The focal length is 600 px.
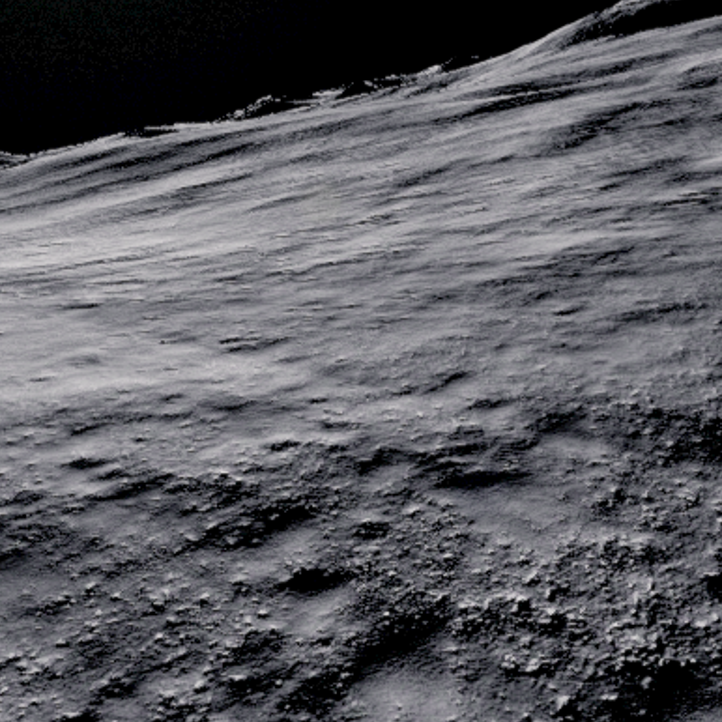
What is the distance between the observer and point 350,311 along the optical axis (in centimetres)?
1370

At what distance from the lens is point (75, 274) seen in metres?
21.7

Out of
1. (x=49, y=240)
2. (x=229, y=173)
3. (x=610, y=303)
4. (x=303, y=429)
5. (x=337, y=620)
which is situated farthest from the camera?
(x=229, y=173)

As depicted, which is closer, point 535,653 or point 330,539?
point 535,653

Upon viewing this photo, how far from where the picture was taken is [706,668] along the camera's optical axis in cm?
496

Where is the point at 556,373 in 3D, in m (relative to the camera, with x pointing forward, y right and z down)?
(9.80, 3.25, 0.18)

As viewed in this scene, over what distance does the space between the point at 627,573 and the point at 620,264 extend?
9.81m

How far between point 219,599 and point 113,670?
1065 millimetres

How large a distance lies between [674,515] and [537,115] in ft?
143

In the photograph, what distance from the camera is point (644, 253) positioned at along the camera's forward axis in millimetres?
14357

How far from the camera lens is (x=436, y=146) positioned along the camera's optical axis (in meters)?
40.2

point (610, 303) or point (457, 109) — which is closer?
point (610, 303)

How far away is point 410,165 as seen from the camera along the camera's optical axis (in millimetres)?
35416

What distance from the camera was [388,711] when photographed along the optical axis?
195 inches

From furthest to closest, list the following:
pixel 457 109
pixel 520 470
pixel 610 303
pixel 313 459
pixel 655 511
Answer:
pixel 457 109 → pixel 610 303 → pixel 313 459 → pixel 520 470 → pixel 655 511

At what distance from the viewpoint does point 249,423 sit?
935cm

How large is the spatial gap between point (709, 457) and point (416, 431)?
3.82 m

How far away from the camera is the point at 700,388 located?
876 cm

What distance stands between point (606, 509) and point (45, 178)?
87336 mm

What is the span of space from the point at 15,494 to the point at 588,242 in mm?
14098

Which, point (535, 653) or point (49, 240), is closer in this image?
point (535, 653)

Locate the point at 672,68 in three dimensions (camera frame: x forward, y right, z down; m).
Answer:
(54.32, 29.81, -28.05)

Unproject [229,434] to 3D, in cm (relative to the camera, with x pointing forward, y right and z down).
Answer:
(908, -194, 107)
